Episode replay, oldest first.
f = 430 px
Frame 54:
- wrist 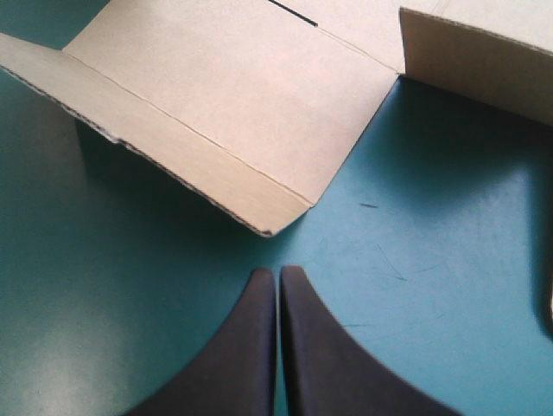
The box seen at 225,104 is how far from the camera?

The depth is 258 millimetres.

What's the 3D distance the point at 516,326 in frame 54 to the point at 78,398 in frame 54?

approx 220 millimetres

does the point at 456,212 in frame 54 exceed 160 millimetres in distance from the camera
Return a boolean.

true

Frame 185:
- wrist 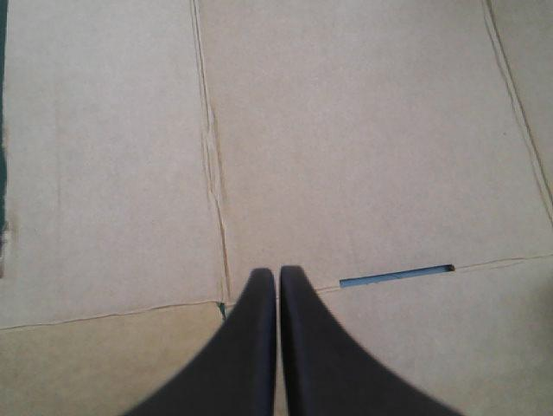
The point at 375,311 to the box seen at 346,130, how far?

103 millimetres or so.

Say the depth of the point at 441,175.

246 millimetres from the camera.

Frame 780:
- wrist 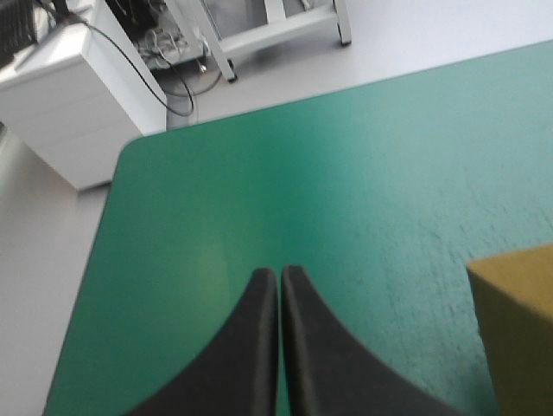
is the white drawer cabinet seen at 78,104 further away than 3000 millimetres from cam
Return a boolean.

false

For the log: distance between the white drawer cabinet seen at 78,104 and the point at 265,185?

About 1230 millimetres.

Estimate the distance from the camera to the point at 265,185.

510 millimetres.

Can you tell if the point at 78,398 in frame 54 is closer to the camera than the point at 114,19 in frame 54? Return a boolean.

true

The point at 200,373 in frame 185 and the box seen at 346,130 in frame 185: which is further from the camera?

That would be the box seen at 346,130 in frame 185.

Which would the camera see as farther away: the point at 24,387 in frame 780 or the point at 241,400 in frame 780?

I think the point at 24,387 in frame 780.

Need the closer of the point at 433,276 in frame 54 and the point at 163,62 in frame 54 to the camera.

I'd say the point at 433,276 in frame 54.

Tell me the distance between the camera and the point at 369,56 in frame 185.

Approximately 270 millimetres.

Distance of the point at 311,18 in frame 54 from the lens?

It's about 280 millimetres away.

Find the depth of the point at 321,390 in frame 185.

Maybe 63 millimetres.

